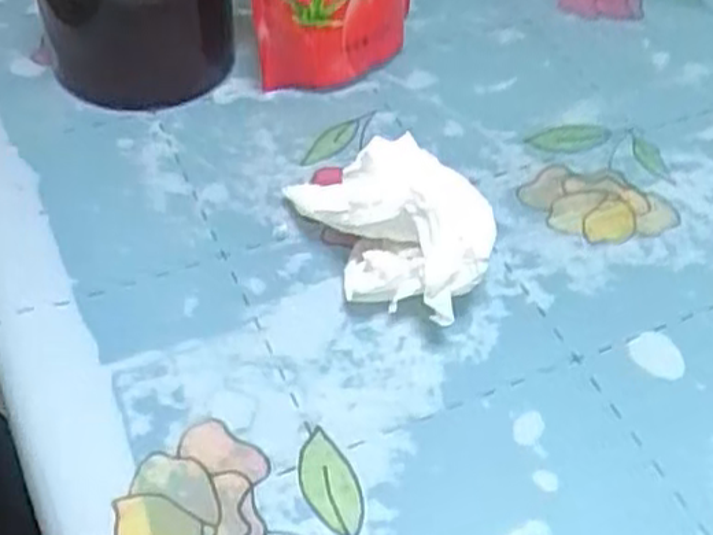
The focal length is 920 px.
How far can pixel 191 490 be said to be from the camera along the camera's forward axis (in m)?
0.28

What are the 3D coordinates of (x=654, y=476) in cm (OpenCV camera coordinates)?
(9.6, 6.7, 29.3)

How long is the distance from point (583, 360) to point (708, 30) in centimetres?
24.2

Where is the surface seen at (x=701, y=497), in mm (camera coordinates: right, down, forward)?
(109, 73, 289)

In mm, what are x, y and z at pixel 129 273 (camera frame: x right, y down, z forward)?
(-84, 2, 342)

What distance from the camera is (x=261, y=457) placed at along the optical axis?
0.29 meters

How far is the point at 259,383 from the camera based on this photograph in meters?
0.31

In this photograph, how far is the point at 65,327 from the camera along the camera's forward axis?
0.33 meters

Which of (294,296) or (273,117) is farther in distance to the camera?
(273,117)

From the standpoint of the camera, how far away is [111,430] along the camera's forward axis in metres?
0.30

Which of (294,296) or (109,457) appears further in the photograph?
(294,296)

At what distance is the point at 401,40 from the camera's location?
444 mm

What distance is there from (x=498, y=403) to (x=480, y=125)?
0.484ft

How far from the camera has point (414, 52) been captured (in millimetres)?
440

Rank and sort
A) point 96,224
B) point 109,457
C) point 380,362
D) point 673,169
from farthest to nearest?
point 673,169 → point 96,224 → point 380,362 → point 109,457

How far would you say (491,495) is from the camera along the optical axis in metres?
0.28

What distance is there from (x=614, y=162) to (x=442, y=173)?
105mm

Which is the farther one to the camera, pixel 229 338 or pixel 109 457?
pixel 229 338

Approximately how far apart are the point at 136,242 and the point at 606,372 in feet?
0.59

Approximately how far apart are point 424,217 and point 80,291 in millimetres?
128

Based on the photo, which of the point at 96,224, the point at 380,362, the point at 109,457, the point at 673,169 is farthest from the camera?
the point at 673,169

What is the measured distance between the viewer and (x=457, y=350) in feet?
1.06

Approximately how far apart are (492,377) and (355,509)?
6.9 centimetres
